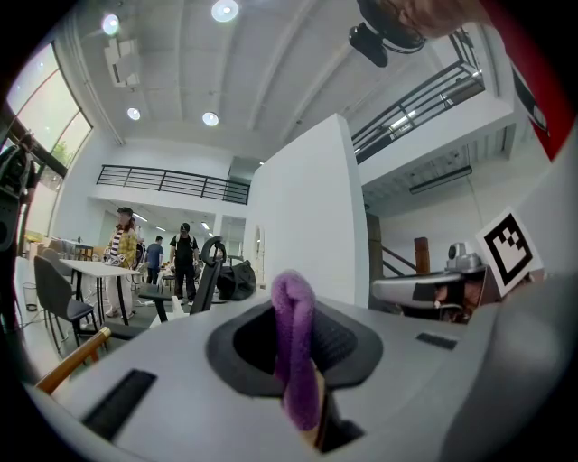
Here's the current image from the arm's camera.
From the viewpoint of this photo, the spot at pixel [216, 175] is 407.8 cm away.
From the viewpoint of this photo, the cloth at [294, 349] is 8.0 cm away.
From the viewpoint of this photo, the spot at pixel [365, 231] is 58.1 cm away.
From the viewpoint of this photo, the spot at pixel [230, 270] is 85.7 cm away.
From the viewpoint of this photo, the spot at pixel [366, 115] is 308.2 cm away.
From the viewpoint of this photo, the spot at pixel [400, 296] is 11.3 cm away.
